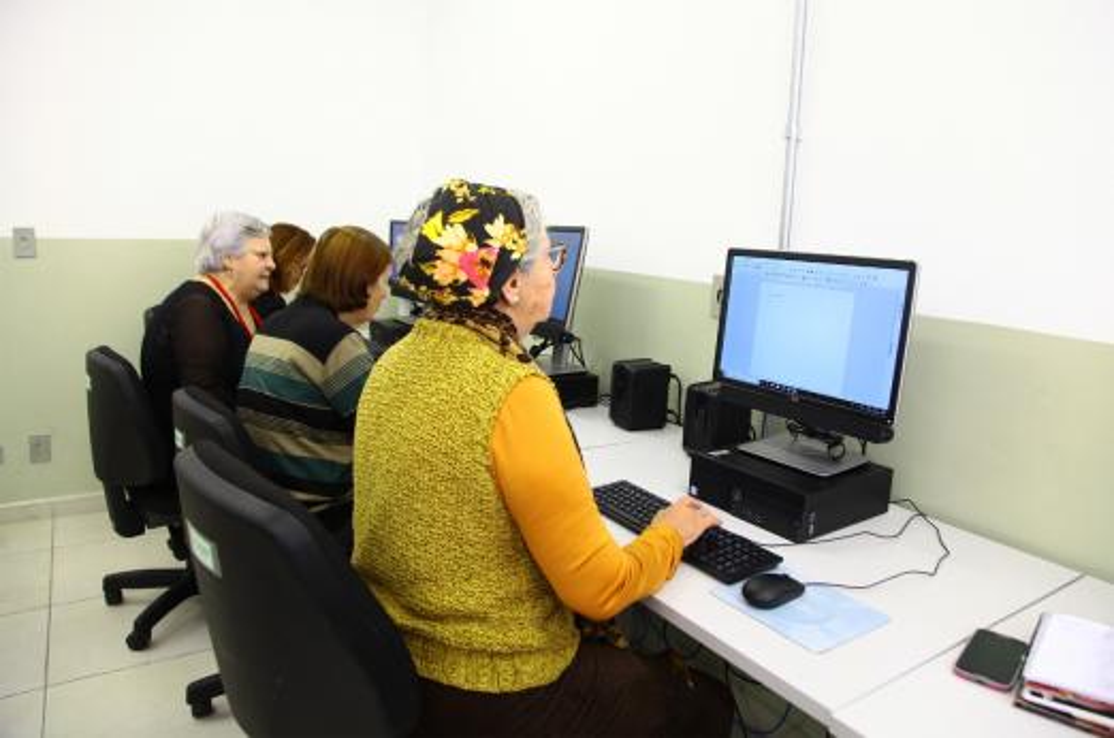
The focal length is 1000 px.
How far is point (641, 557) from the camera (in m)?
1.633
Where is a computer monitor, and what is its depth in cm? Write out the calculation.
Location: (816, 342)
Edge pixels: (728, 257), (895, 419)
Apparent size = sqrt((895 - 728)^2 + (419 - 257)^2) = 233 px
True size: about 45.1 cm
Distance = focal length * true size / apparent size = 1000 * 45.1 / 233 = 193.6 cm
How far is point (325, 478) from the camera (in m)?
2.280
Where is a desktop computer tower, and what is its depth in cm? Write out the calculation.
Location: (788, 493)
Edge pixels: (690, 480), (888, 506)
Apparent size = sqrt((888 - 690)^2 + (506 - 480)^2) = 200 px
True size: about 38.1 cm
Distance = focal length * true size / apparent size = 1000 * 38.1 / 200 = 190.5 cm
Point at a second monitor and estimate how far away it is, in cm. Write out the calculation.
Location: (564, 297)
Edge pixels: (555, 372), (570, 227)
Apparent size = sqrt((570 - 555)^2 + (372 - 227)^2) = 146 px
True size: about 39.4 cm
Distance = focal length * true size / apparent size = 1000 * 39.4 / 146 = 269.9 cm
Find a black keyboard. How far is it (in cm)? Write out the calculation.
Location: (703, 551)
Edge pixels: (594, 489), (771, 568)
Apparent size = sqrt((771 - 594)^2 + (568 - 489)^2) = 194 px
True size: about 34.5 cm
Distance = focal length * true size / apparent size = 1000 * 34.5 / 194 = 177.8 cm
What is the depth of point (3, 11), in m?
3.241
